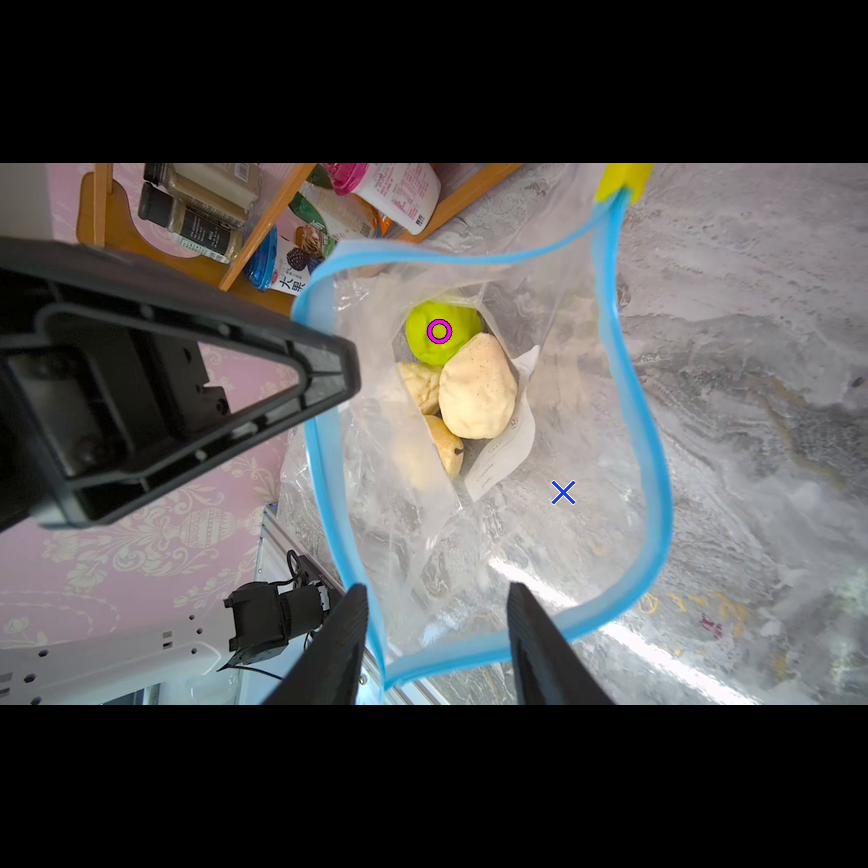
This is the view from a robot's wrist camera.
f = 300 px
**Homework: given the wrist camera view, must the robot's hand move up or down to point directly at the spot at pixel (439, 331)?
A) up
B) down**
A)

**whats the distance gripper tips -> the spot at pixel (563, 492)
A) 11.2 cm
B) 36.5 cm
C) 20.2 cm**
C)

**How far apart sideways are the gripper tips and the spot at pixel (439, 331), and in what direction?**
0.2 cm to the right.

